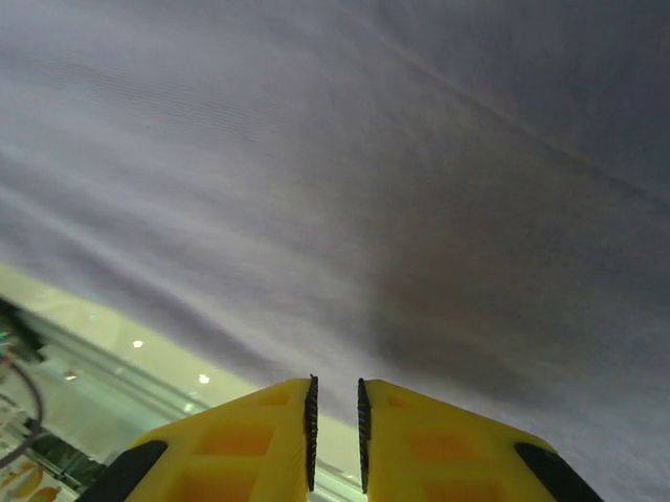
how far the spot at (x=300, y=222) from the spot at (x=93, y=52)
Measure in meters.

0.057

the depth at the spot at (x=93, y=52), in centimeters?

8.7

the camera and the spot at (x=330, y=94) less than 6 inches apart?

yep

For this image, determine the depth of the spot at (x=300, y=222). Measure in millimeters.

92

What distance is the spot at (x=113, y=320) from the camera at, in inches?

7.9

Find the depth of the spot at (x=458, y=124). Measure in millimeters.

62

